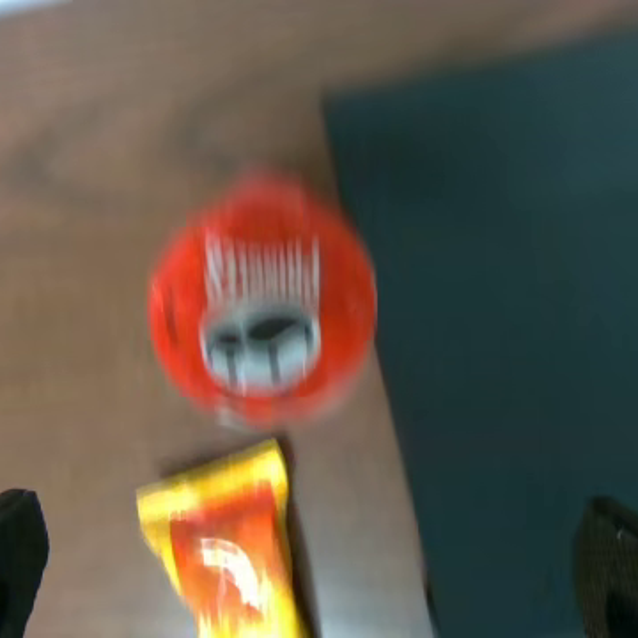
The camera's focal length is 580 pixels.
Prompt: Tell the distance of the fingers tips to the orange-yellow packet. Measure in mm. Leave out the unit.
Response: 162

